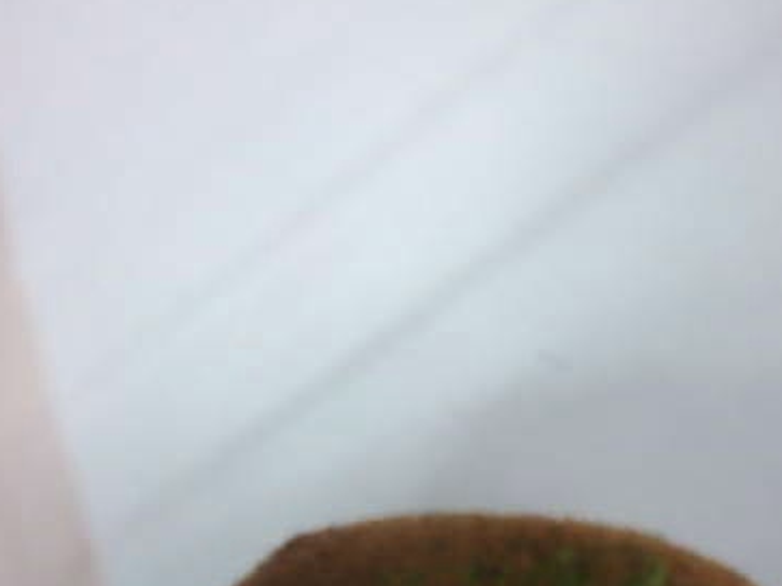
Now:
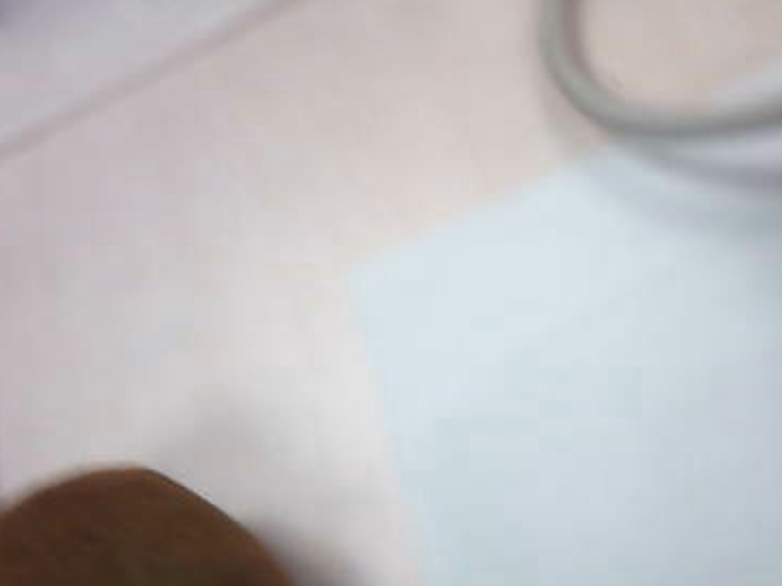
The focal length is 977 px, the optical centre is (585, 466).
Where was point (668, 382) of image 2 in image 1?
out of view
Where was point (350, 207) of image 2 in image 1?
out of view
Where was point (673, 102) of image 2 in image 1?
out of view
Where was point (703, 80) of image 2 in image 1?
out of view
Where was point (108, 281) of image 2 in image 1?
out of view
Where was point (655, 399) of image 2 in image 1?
out of view
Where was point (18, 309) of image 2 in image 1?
out of view
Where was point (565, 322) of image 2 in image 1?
out of view
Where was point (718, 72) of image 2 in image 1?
out of view
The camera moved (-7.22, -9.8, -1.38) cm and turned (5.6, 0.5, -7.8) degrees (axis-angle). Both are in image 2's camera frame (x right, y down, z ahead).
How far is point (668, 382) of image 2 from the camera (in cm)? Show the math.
In image 1: out of view, so can't triangulate
Depth ≈ 20.6 cm
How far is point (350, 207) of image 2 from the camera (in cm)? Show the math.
In image 1: out of view, so can't triangulate
Depth ≈ 24.3 cm
